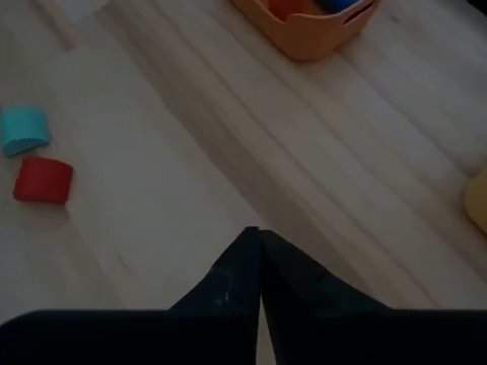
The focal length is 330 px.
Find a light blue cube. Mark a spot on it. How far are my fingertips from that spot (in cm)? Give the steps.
Where the fingertips would meet: at (262, 240), depth ≈ 10.9 cm
Light blue cube: at (22, 126), depth ≈ 25.7 cm
Forward = object depth - fingertip depth = 25.7 - 10.9 = 14.8 cm
Right of the fingertips ≈ -17.2 cm
Down from the fingertips ≈ -6.4 cm
Straight-line distance = sqrt(forward^2 + right^2 + down^2) = sqrt(14.8^2 + (-17.2)^2 + (-6.4)^2) = 23.6 cm
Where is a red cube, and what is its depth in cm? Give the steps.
Location: (43, 181)
Edge pixels: (40, 201), (47, 158)
Apparent size = sqrt((47 - 40)^2 + (201 - 158)^2) = 44 px
Physical size ≈ 3.2 cm
Distance from the camera = focal length * physical size / apparent size = 330 * 3.2 / 44 = 24.0 cm
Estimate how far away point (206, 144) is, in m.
0.264
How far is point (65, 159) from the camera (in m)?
0.265
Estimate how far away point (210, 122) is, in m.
0.271
